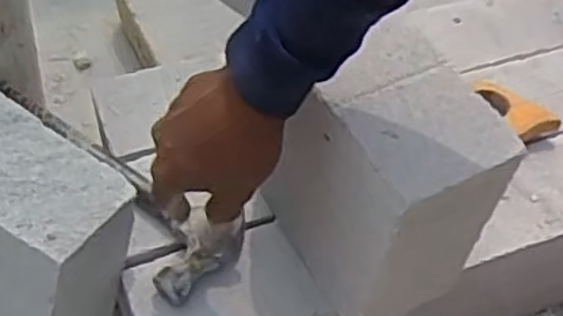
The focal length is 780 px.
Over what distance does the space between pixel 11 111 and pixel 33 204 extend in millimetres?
93

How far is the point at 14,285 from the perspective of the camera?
55.3 cm

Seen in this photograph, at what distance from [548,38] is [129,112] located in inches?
17.67

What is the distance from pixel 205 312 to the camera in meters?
0.622

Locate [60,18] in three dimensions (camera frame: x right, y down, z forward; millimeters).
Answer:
(-296, -188, 1038)

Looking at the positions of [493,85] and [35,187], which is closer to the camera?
[35,187]

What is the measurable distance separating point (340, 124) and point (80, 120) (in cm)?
55.2

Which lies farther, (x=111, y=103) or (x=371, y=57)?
(x=111, y=103)

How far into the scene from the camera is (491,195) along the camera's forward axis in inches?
20.21

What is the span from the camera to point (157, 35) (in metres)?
0.937

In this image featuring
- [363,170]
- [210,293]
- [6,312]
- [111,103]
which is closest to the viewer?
[363,170]

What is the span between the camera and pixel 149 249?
2.121 ft

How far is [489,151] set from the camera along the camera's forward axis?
1.594ft

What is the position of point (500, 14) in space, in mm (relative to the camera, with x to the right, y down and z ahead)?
(239, -158, 849)

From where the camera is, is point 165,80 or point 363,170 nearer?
point 363,170

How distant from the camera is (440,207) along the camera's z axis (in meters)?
0.483

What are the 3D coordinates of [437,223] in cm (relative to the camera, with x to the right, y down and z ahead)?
(10.2, 4.3, 50.7)

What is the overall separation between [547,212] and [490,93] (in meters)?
0.132

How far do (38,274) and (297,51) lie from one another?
0.253 m

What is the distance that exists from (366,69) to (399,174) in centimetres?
8.6

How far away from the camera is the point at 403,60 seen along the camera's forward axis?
0.526 metres

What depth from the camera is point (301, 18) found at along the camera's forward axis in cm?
40.7

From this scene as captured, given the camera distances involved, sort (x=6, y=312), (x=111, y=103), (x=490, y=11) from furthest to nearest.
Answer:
(x=490, y=11) → (x=111, y=103) → (x=6, y=312)
